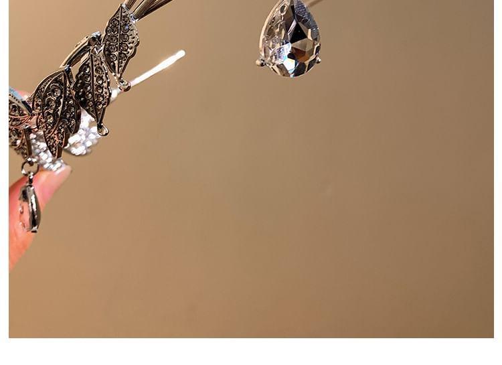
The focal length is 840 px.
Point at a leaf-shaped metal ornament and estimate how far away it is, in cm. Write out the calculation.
Pixel: (56, 110)
Opposite edges: (56, 71), (57, 158)
Span in the image = √((57 - 56)² + (158 - 71)²) = 87 px
Physical span ≈ 1.8 cm
Distance = focal length · physical span / span in the image = 840 · 1.8 / 87 = 17.4 cm
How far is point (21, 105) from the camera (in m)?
0.182
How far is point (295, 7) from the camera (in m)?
0.169
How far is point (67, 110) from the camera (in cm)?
17.4
